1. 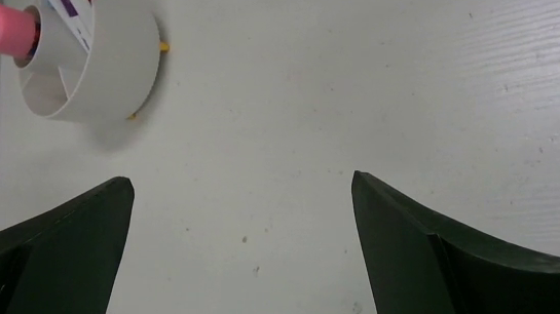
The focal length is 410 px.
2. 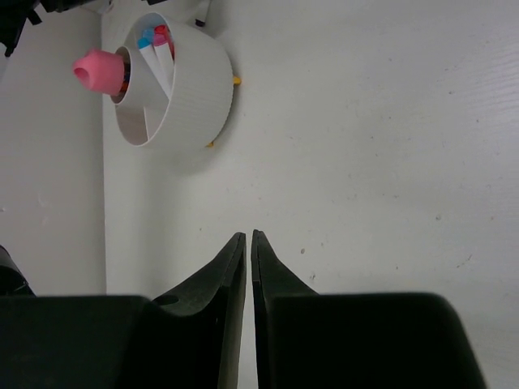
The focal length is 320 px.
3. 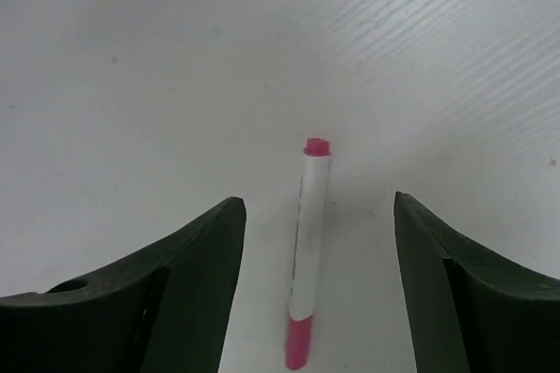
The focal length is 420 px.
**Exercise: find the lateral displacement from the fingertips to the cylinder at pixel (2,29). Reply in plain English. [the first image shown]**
Best guess: 21.1 centimetres to the left.

